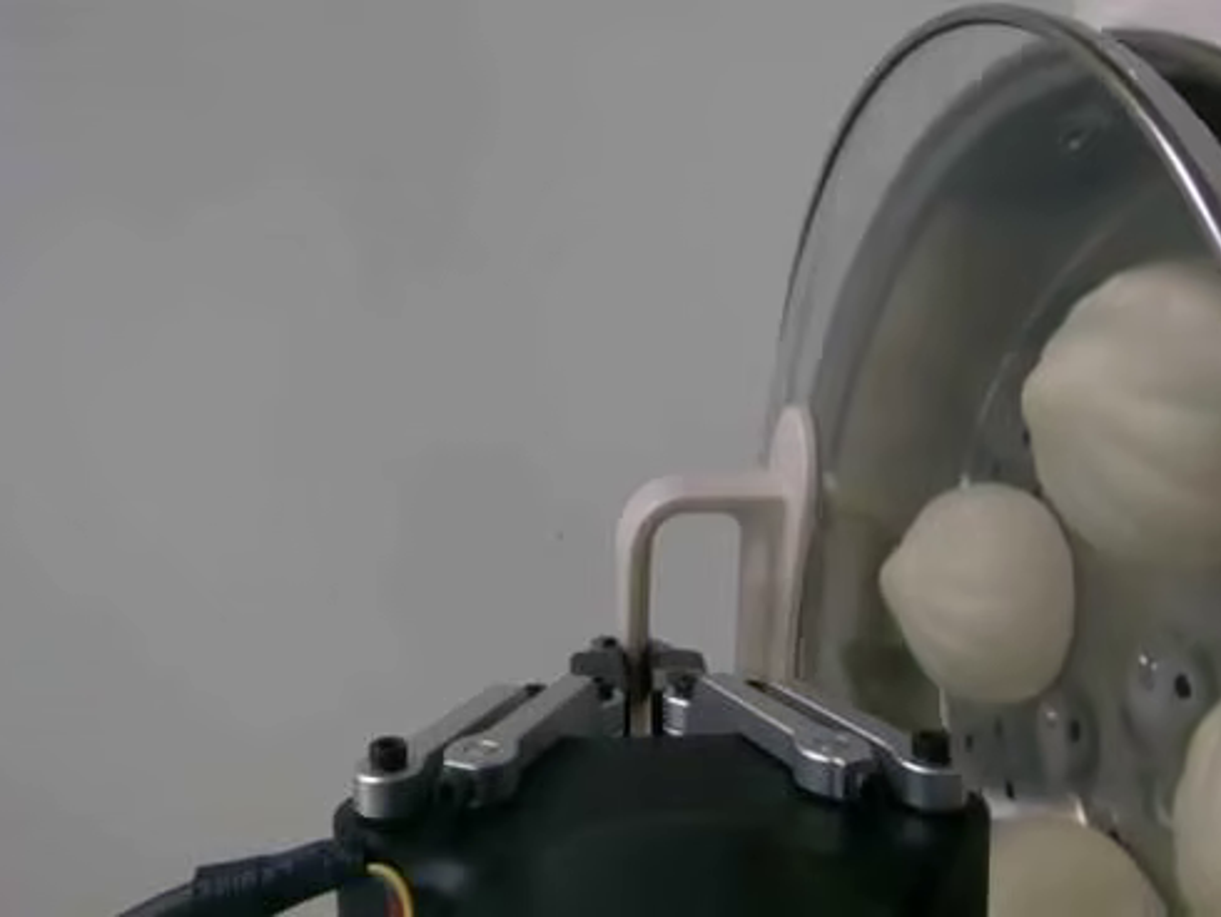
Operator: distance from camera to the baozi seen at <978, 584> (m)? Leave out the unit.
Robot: 0.271
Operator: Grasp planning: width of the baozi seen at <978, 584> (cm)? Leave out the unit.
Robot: 6.0
